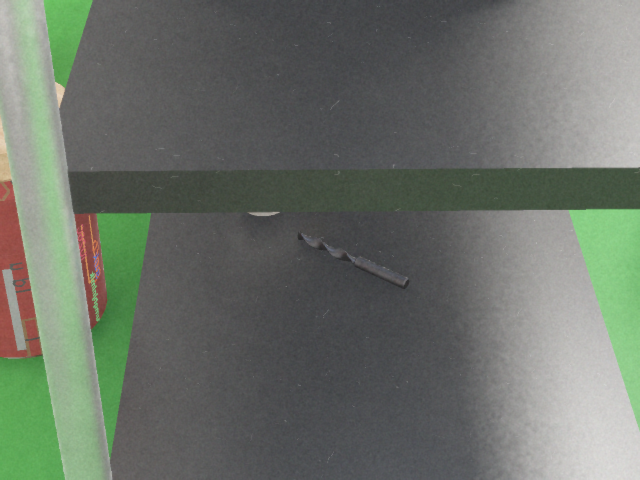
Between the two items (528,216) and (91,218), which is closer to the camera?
(91,218)

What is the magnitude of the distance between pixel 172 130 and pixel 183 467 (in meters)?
0.14

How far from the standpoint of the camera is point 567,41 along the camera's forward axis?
374 mm

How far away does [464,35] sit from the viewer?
37.8 centimetres

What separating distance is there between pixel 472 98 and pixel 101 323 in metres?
0.22

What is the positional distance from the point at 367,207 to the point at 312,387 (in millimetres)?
148

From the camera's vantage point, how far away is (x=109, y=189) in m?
0.32

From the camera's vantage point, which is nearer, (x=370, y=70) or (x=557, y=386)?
(x=370, y=70)

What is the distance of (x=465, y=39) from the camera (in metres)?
0.38

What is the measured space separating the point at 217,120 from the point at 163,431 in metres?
0.15

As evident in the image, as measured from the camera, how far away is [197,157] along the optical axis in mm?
320

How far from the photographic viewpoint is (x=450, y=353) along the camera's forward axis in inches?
18.55

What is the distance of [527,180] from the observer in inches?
12.54

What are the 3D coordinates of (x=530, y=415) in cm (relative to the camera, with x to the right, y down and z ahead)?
(7.8, 6.5, 44.4)

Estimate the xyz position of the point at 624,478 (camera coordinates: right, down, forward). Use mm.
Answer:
(106, 83, 419)

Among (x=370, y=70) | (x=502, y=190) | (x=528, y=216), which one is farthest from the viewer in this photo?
(x=528, y=216)

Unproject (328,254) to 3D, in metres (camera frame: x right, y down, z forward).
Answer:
(0.004, 0.006, 0.523)

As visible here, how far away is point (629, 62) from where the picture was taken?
1.192ft

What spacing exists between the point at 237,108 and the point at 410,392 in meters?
0.16

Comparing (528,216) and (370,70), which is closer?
(370,70)

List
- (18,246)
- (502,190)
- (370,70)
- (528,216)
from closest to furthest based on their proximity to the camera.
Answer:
(502,190), (370,70), (18,246), (528,216)

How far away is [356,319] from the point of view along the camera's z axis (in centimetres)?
48.8

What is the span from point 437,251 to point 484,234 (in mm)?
25
